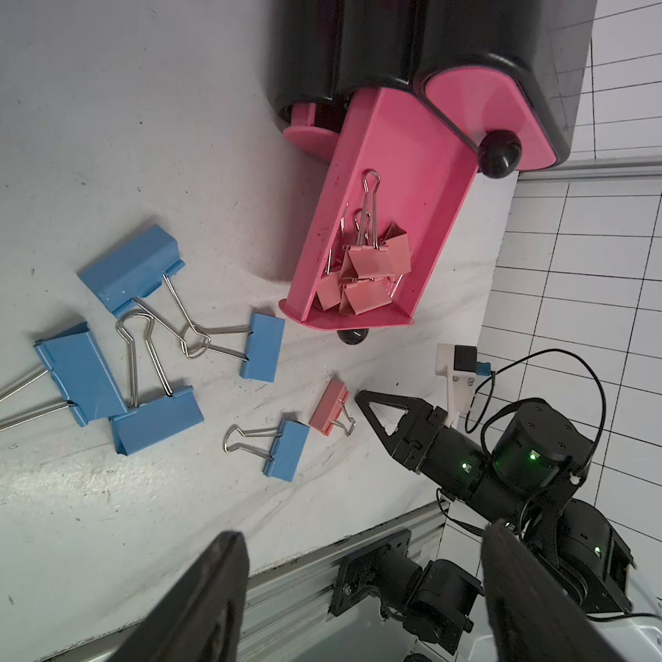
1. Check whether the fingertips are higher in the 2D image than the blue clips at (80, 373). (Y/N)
N.
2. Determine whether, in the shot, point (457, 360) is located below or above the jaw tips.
Above.
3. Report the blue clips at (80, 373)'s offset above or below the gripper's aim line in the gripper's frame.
24 mm down.
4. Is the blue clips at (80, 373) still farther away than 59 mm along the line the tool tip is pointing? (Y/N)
Y.
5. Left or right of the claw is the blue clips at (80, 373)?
Left.
